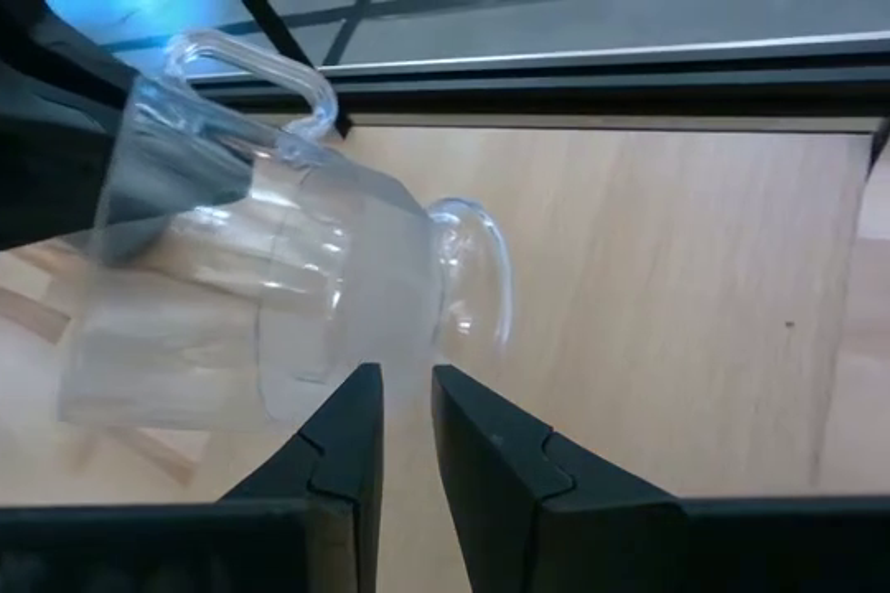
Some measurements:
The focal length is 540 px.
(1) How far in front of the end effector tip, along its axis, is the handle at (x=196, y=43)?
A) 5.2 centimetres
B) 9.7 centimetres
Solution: A) 5.2 centimetres
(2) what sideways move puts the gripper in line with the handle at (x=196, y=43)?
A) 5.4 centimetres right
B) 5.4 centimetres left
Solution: B) 5.4 centimetres left
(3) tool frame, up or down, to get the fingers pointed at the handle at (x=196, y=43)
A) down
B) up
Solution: B) up
